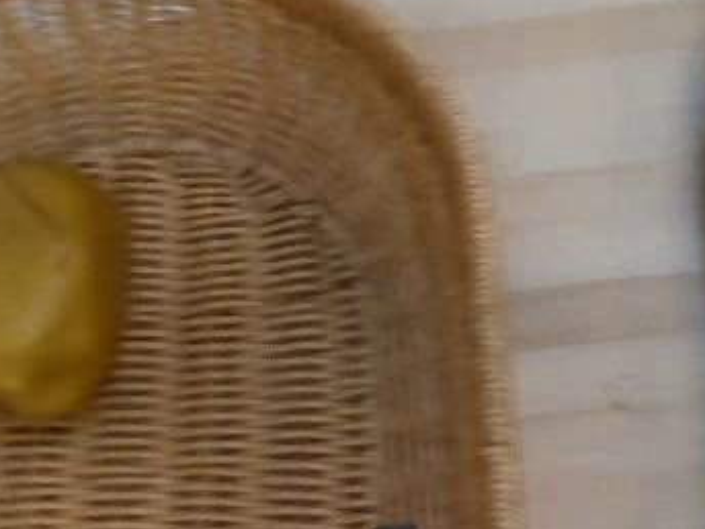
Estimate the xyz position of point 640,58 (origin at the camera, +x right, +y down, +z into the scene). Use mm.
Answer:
(113, -81, 484)

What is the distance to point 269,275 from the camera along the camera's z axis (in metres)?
0.447

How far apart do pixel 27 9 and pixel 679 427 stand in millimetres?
272

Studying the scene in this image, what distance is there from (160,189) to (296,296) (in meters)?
0.069

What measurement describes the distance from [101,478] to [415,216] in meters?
0.137

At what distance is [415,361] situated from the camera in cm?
41.0

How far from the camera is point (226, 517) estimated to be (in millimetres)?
408

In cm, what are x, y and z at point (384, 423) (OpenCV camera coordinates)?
(1.0, 5.3, 40.9)

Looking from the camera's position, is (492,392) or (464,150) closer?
(492,392)

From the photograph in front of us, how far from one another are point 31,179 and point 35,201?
1.0 centimetres

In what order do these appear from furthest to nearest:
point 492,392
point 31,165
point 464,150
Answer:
point 31,165 → point 464,150 → point 492,392

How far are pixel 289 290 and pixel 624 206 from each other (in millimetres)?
127

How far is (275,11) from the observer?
1.450 feet

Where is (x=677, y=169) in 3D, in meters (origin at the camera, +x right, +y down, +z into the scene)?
(0.121, -0.036, 0.459)

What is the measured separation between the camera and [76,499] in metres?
0.420

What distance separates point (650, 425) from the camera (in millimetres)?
417

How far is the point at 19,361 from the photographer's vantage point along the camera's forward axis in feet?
1.272

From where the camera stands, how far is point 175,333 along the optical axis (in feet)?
1.449

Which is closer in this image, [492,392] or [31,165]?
[492,392]

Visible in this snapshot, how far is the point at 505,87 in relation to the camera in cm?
48.8

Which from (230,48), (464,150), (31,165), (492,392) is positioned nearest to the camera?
(492,392)

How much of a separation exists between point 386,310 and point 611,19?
6.32 inches

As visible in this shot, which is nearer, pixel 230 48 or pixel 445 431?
pixel 445 431
